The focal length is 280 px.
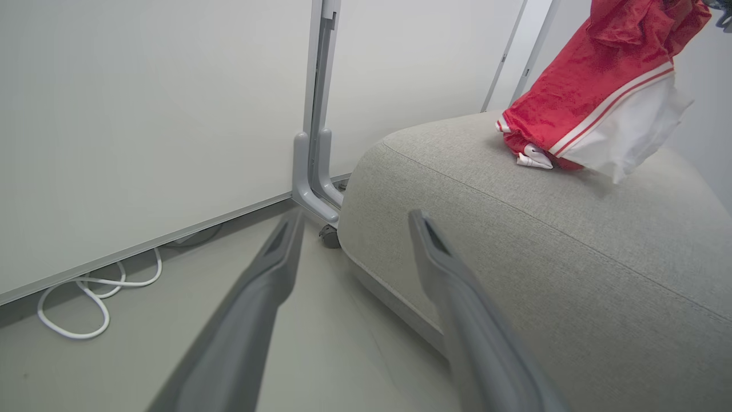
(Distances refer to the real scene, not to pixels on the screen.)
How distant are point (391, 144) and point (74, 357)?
0.586 meters

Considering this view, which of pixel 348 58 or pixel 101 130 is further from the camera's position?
pixel 348 58

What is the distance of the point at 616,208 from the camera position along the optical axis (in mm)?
314

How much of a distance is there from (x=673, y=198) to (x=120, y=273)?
0.917 metres

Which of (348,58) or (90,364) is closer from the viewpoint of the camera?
(90,364)

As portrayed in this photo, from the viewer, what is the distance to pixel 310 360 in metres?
0.459

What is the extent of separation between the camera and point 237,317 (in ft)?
0.197

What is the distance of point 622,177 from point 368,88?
0.594 metres

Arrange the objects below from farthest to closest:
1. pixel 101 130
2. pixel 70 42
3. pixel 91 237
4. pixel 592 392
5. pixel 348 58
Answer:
1. pixel 348 58
2. pixel 91 237
3. pixel 101 130
4. pixel 70 42
5. pixel 592 392

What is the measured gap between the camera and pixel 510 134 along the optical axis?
1.341 feet

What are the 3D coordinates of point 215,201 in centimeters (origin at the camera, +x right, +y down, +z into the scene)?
(-31.6, 0.6, 57.8)

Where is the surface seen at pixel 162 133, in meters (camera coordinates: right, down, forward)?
(-0.334, -0.106, 0.444)

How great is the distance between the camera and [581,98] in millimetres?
349

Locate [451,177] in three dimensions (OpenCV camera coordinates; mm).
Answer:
(113, -27, 370)

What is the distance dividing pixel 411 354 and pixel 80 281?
0.620 metres

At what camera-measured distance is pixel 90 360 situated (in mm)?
391

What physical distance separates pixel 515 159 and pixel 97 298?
72.7 centimetres

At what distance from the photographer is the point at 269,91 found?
55.2cm

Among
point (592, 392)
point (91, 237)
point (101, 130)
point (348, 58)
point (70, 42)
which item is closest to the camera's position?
point (592, 392)

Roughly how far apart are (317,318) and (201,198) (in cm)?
33.0

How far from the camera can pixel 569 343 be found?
0.288 meters

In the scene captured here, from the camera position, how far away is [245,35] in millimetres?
467

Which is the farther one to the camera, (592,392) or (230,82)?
(230,82)
